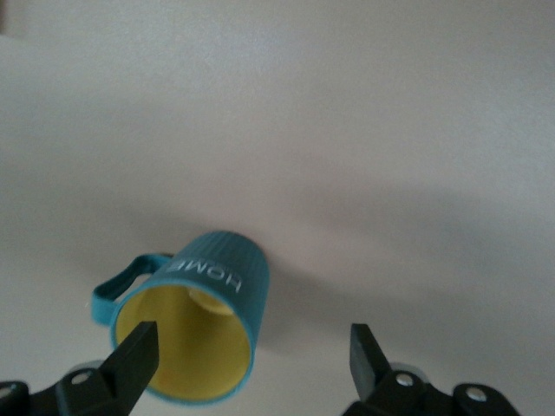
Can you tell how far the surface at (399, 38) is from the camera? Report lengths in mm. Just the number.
223

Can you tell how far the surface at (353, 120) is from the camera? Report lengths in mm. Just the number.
240

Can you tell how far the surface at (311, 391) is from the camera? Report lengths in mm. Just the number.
304

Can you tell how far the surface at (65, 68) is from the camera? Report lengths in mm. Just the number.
249

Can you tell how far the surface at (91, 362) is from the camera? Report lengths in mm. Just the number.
320

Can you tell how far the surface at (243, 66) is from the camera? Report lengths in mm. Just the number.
238

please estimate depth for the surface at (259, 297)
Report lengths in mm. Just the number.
230

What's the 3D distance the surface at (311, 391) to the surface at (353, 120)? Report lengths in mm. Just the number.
240

